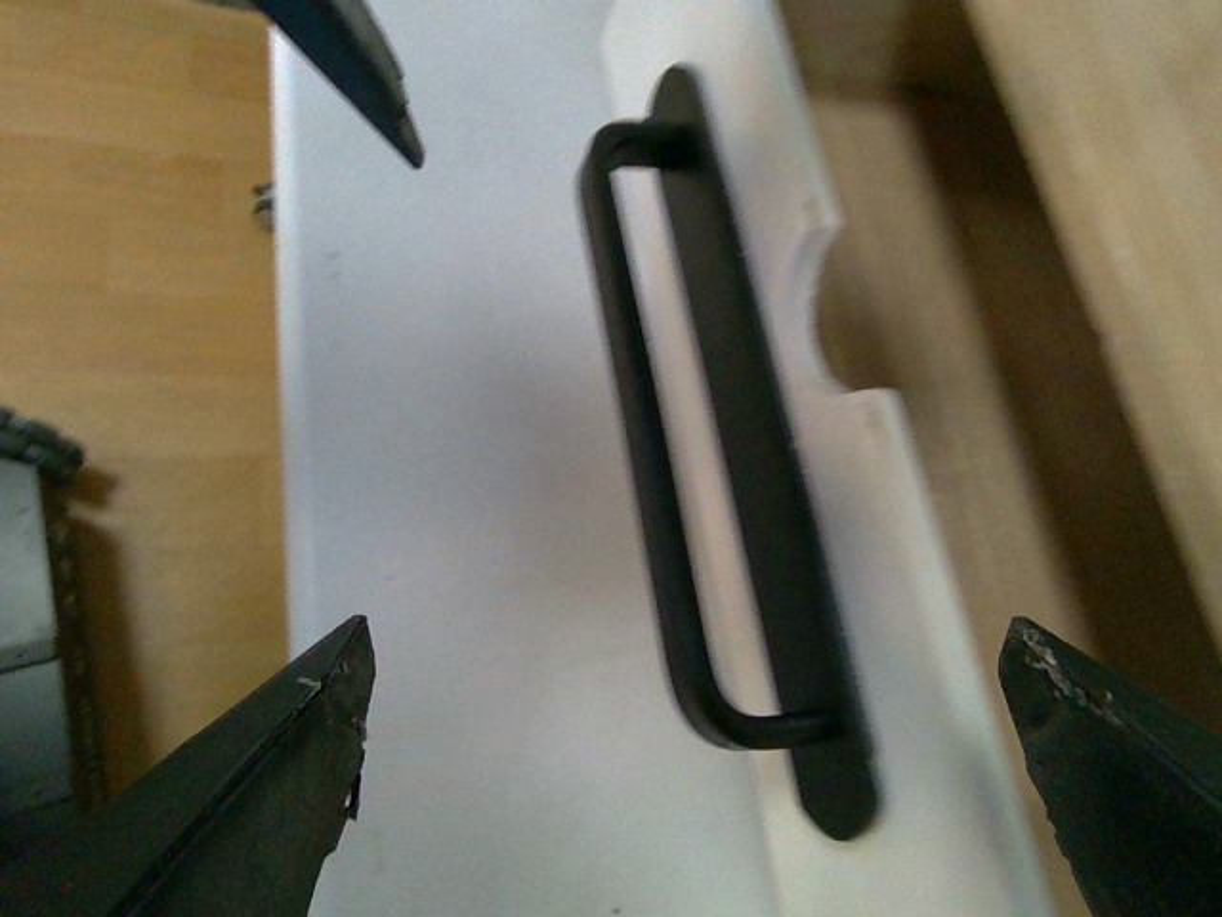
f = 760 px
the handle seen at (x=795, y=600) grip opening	4 centimetres
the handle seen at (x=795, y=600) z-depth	17 centimetres
